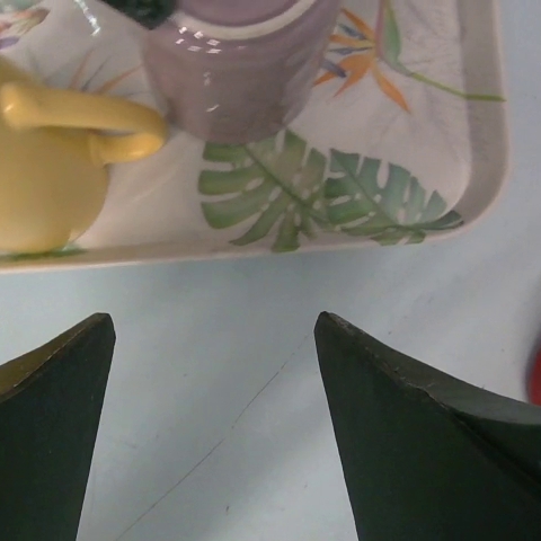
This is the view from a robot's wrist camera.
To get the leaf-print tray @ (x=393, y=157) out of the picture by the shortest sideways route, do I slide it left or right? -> Right
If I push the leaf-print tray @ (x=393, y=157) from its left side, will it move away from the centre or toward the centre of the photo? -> Away from the centre
